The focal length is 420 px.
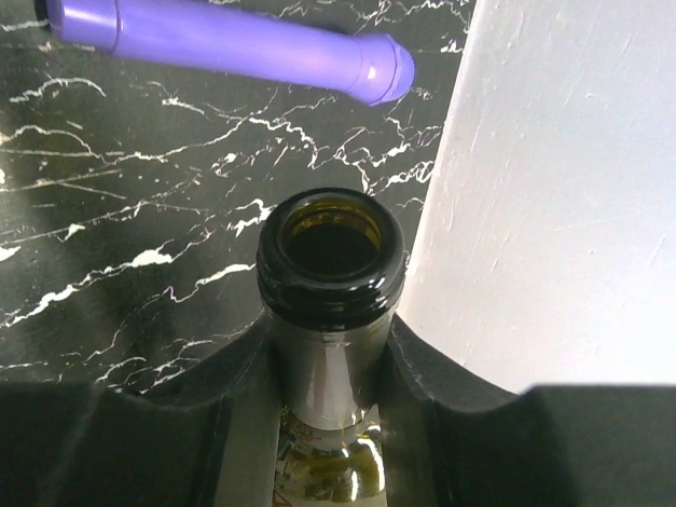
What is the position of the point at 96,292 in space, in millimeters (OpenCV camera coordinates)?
(-149, 24, 258)

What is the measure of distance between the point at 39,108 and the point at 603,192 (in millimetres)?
446

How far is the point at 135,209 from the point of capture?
0.829ft

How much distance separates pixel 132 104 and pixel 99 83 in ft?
0.061

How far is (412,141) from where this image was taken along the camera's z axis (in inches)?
17.48

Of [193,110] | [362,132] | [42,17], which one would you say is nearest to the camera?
[42,17]

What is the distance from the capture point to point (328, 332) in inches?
3.63

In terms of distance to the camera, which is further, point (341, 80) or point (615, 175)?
point (615, 175)

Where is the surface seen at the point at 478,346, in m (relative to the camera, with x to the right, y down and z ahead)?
(0.187, 0.124, 0.564)

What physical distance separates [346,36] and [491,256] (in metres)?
0.326

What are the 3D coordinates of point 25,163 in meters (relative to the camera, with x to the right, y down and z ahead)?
(-0.150, -0.043, 0.200)

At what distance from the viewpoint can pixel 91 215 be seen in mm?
235

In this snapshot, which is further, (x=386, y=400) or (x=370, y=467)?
(x=370, y=467)

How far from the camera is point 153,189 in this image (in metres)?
0.255

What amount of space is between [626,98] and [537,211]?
130 millimetres

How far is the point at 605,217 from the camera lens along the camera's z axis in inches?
16.11

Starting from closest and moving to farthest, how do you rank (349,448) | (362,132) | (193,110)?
(349,448) < (193,110) < (362,132)

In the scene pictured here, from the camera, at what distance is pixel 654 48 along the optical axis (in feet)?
1.130

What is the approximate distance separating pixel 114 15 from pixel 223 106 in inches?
3.58

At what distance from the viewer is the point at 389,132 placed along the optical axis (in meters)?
0.407

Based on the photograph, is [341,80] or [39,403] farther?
[341,80]

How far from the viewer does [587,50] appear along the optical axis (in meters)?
0.375

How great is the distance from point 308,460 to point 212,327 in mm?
232
